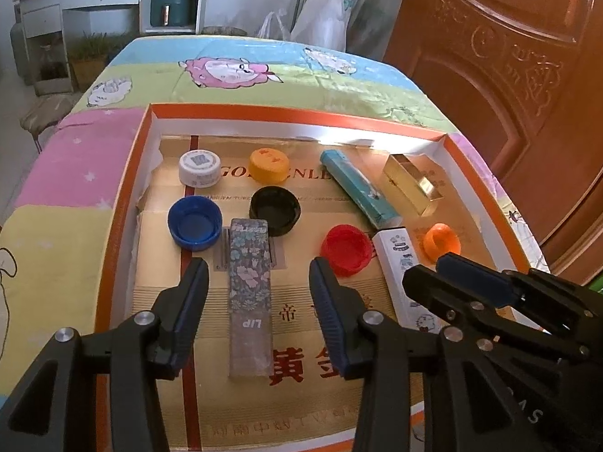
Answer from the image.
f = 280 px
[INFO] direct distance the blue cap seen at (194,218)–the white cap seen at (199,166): 44 mm.
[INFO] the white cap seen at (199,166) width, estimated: 29 mm.
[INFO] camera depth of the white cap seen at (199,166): 183 mm.
